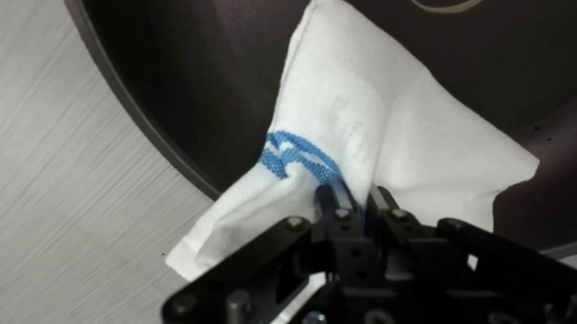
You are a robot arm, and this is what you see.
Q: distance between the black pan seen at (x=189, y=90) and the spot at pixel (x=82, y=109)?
8.3 centimeters
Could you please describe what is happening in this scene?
A black robotic gripper is holding a white cloth with a blue woven stripe. The cloth is over a dark, round pan, which rests on a brushed, silvery surface.
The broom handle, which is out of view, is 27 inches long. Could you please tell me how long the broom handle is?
27 inches
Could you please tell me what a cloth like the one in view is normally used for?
It is normally used for wiping or drying things.
